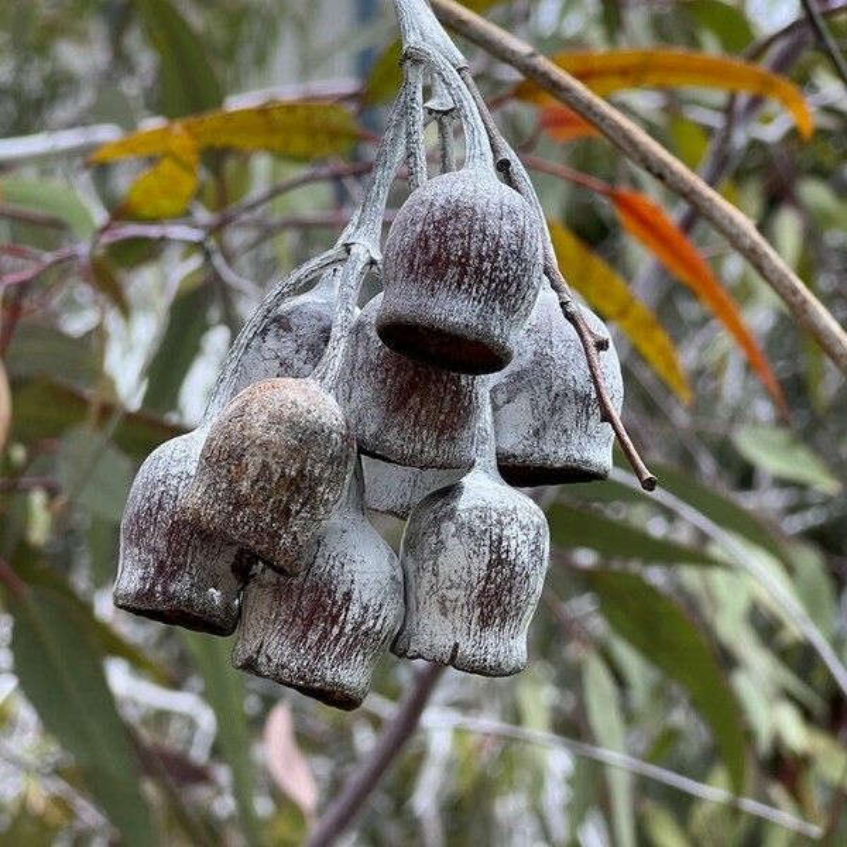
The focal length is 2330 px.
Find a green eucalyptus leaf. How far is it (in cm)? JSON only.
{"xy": [79, 705], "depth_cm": 46.5}
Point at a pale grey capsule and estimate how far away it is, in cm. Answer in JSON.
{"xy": [326, 613], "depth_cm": 24.9}
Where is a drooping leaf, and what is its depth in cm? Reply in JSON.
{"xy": [676, 76], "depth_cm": 38.1}
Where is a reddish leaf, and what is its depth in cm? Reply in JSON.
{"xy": [692, 275], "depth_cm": 38.3}
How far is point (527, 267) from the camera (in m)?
0.25
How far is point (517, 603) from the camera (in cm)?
25.3
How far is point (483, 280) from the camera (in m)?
0.25
